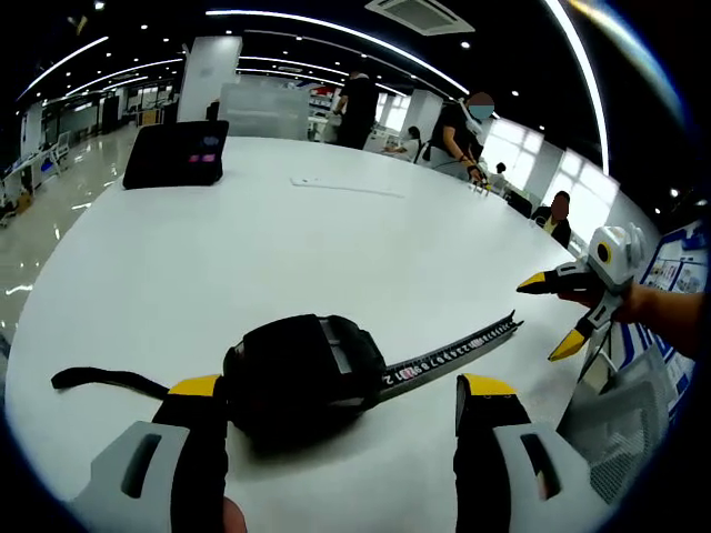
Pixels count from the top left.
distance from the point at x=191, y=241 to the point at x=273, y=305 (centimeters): 15
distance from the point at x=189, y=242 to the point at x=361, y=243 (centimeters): 24
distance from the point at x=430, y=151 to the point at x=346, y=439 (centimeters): 164
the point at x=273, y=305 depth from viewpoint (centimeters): 21
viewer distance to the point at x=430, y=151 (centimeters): 138
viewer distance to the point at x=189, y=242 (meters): 0.24
